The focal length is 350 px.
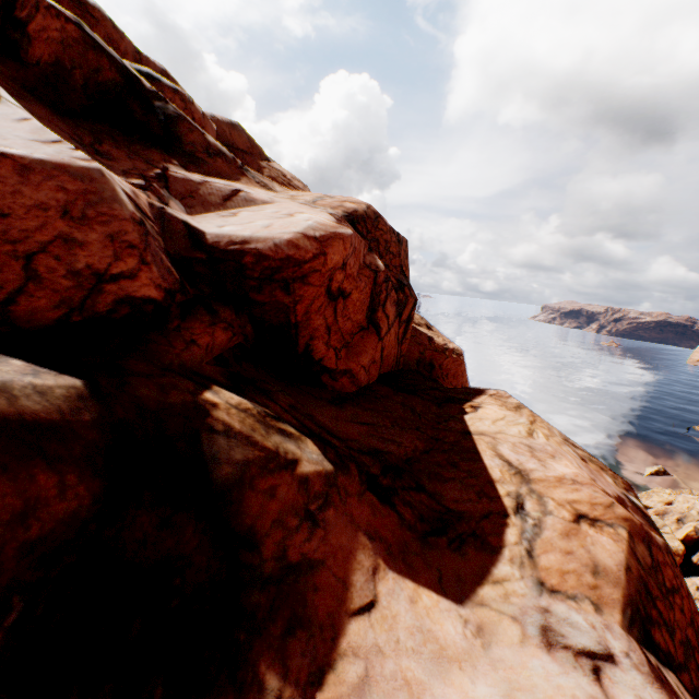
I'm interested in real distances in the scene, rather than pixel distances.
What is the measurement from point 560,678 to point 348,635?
3606mm

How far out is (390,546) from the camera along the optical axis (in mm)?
7355

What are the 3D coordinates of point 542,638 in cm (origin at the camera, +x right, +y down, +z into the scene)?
(349, 523, 633)

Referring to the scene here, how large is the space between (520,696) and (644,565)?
467cm

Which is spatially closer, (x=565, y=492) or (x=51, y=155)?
(x=51, y=155)

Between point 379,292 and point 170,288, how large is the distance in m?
8.36

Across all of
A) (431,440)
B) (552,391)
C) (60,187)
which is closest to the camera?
(60,187)

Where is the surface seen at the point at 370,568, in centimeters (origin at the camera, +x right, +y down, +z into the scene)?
(42, 428, 683)

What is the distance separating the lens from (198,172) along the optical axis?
14.1 meters

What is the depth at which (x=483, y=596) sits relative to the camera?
687 cm

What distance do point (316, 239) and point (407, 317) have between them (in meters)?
8.50

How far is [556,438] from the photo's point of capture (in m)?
11.7

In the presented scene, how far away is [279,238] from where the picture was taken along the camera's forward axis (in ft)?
31.8

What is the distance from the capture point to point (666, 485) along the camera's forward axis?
40.2 m

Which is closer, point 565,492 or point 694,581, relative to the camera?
point 565,492

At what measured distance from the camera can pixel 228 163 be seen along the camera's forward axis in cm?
1634

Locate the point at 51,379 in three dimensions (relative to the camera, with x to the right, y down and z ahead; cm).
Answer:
(-431, 44, 506)

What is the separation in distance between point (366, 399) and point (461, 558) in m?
5.75

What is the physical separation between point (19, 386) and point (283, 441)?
14.1ft

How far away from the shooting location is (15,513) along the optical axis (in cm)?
426

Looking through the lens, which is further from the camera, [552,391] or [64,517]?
[552,391]

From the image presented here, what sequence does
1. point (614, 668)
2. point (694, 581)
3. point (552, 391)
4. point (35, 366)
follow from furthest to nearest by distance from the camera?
point (552, 391)
point (694, 581)
point (614, 668)
point (35, 366)

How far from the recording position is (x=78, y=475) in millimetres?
4668
